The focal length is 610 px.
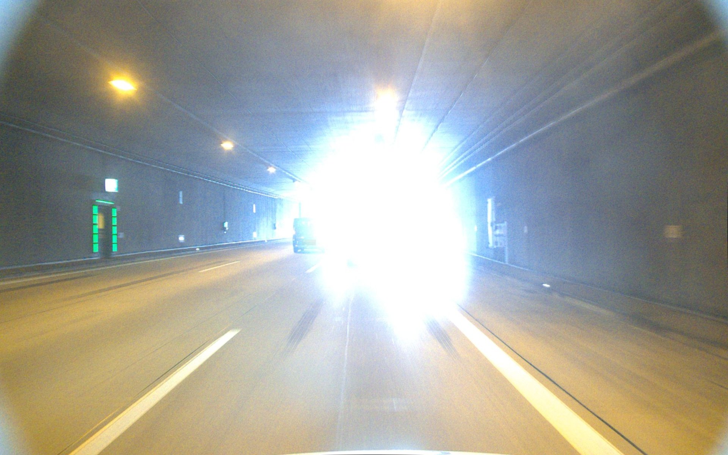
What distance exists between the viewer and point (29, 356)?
7190 mm

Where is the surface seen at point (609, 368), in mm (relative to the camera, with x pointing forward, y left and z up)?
(6880, -2693, -1550)

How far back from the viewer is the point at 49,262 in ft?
67.5

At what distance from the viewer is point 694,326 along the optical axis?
29.6ft

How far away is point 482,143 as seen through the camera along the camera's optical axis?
957 inches

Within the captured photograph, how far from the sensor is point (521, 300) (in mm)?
13574

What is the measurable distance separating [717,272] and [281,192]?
55.1 meters

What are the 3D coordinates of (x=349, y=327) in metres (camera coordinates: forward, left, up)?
(9.56, 0.32, -1.54)

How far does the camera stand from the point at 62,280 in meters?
17.0

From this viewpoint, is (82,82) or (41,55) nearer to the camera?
(41,55)

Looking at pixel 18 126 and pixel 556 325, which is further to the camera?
pixel 18 126

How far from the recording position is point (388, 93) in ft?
57.2

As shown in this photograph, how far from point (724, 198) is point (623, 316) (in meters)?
2.49

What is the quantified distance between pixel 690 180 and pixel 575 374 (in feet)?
16.7

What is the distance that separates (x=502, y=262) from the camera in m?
24.4

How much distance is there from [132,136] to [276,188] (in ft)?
104

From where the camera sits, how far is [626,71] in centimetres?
1241

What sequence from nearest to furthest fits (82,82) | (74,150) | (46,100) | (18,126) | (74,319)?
(74,319) < (82,82) < (46,100) < (18,126) < (74,150)

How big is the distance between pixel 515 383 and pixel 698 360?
2.63m

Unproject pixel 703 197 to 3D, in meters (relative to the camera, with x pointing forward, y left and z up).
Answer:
(9.73, -5.30, 0.40)

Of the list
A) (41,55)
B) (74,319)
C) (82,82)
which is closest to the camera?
(74,319)

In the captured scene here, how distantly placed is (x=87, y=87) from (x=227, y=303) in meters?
7.29

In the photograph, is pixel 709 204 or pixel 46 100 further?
pixel 46 100
